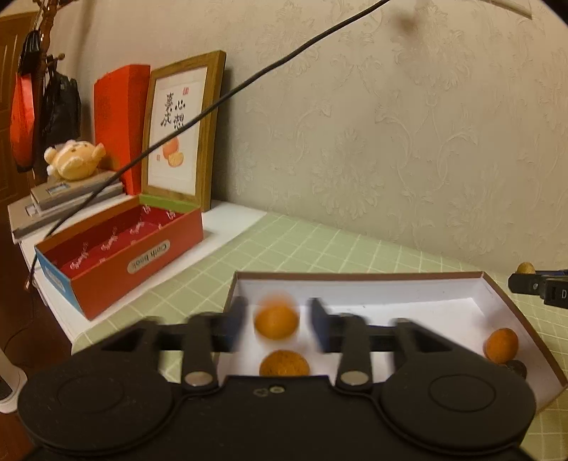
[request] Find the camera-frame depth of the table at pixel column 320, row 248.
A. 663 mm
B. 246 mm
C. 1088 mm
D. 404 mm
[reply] D. 404 mm
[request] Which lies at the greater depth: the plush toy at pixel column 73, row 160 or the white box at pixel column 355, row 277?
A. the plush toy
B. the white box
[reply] A. the plush toy
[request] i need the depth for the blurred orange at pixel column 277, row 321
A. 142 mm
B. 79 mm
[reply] A. 142 mm
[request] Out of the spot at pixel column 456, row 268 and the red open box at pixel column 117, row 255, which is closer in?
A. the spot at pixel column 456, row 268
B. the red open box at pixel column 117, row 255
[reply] B. the red open box at pixel column 117, row 255
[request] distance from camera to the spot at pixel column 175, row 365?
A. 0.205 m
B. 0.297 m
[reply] A. 0.205 m
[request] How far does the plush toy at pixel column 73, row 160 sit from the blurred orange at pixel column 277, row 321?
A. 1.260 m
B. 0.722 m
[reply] B. 0.722 m
